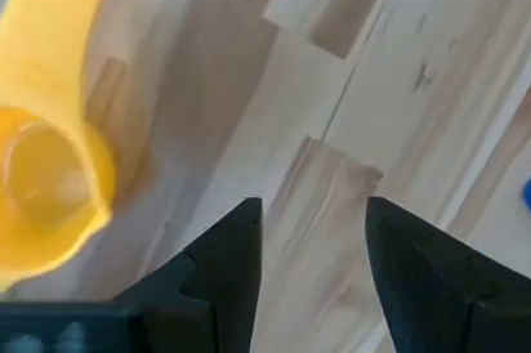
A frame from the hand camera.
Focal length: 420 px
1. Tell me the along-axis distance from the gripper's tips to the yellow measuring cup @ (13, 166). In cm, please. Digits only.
8.4
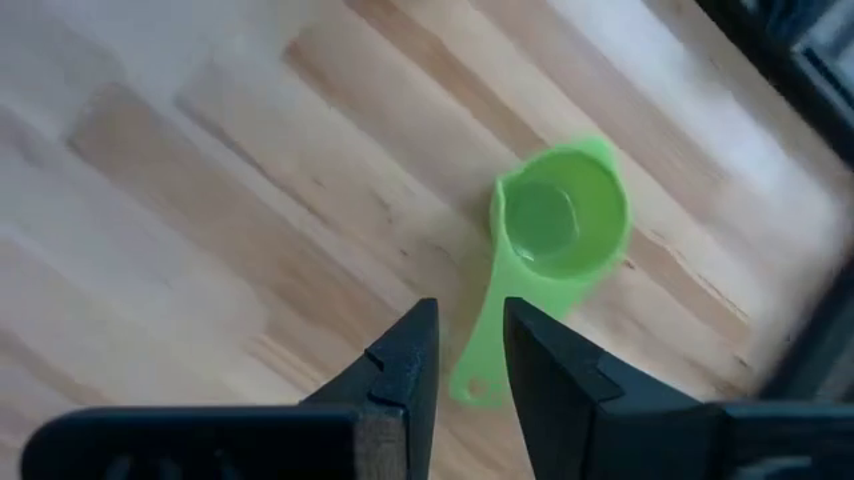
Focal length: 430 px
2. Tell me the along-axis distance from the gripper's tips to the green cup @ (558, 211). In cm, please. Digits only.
12.3
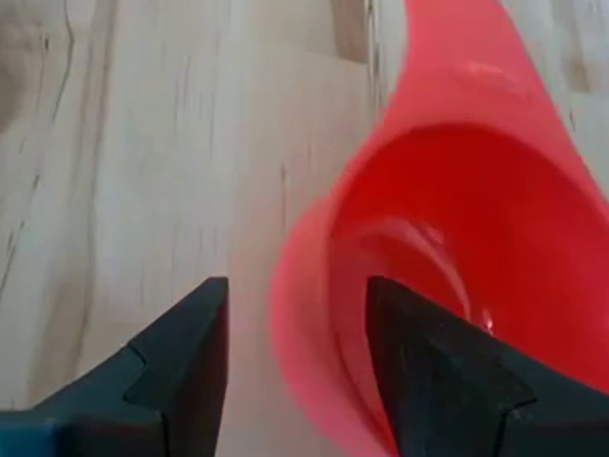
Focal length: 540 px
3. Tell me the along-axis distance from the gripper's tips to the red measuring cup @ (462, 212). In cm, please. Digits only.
3.8
